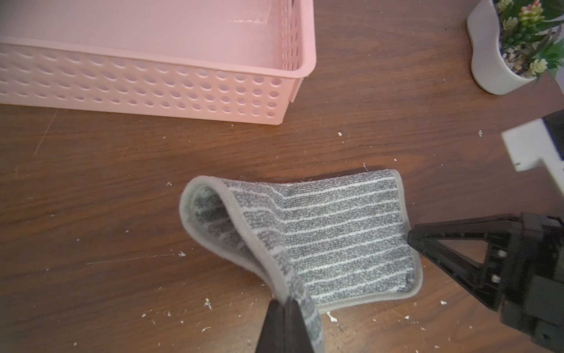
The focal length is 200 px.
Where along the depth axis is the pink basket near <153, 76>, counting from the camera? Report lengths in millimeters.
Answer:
162 millimeters
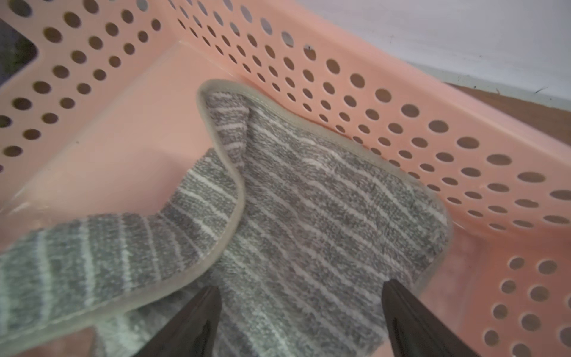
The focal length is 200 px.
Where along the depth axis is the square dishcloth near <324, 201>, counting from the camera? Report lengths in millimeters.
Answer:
134 millimeters
